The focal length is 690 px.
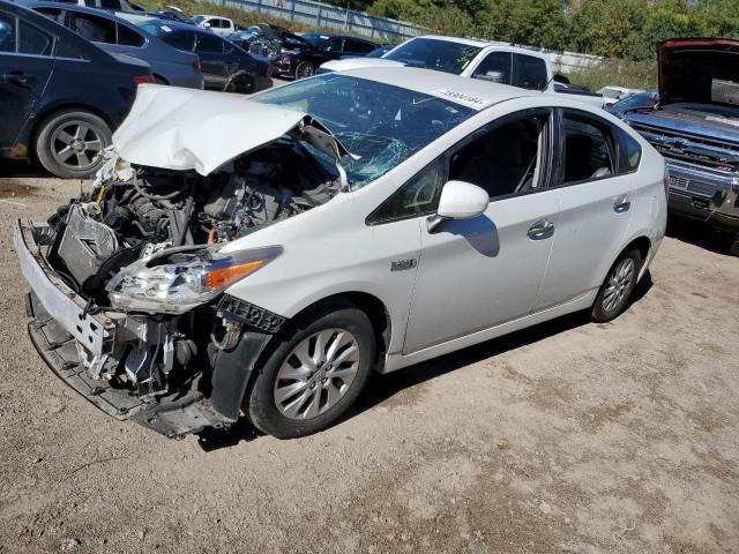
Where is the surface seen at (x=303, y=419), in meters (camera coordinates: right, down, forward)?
(-0.33, 0.71, 3.45)

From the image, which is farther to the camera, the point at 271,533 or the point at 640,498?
the point at 640,498

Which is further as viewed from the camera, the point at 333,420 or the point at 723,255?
the point at 723,255

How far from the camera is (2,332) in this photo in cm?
400

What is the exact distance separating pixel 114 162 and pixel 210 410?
5.89 ft

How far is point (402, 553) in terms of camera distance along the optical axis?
2.92 meters

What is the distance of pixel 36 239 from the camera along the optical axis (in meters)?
3.67

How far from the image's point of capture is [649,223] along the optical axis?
5.28 metres

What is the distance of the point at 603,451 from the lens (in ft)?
12.8

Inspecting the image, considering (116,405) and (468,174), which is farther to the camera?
(468,174)

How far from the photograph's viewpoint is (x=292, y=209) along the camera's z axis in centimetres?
341

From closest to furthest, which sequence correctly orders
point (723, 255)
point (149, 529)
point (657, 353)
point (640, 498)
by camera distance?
point (149, 529)
point (640, 498)
point (657, 353)
point (723, 255)

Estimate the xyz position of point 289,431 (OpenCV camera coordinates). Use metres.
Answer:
(-0.40, 0.76, 3.42)

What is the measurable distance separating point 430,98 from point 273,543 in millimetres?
2605

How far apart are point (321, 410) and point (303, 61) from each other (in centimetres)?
1870

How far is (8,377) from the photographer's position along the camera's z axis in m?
3.61

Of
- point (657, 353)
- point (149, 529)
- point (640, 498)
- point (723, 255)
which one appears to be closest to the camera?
point (149, 529)

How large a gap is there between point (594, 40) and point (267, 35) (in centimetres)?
3406

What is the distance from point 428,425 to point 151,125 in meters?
2.23

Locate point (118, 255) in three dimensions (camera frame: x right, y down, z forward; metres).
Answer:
(-1.18, -0.10, 3.24)

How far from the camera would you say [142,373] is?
3.06m

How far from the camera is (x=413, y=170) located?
3.53m

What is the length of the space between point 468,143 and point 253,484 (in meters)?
2.11
